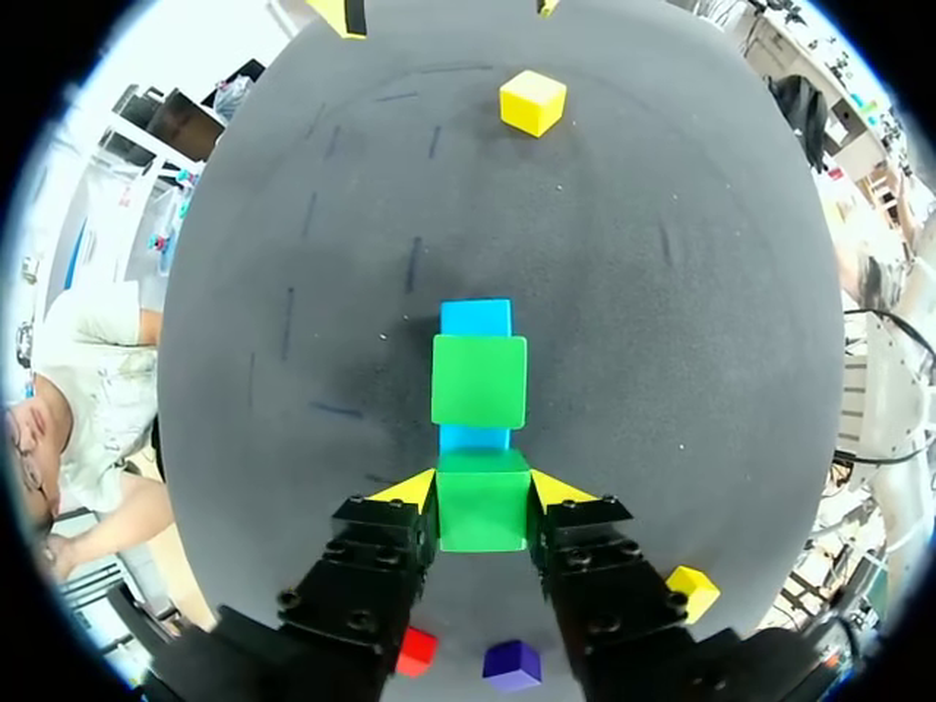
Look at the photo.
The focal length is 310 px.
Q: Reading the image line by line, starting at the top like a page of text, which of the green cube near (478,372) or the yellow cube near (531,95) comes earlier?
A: the yellow cube
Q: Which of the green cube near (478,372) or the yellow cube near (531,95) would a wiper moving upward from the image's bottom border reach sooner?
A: the green cube
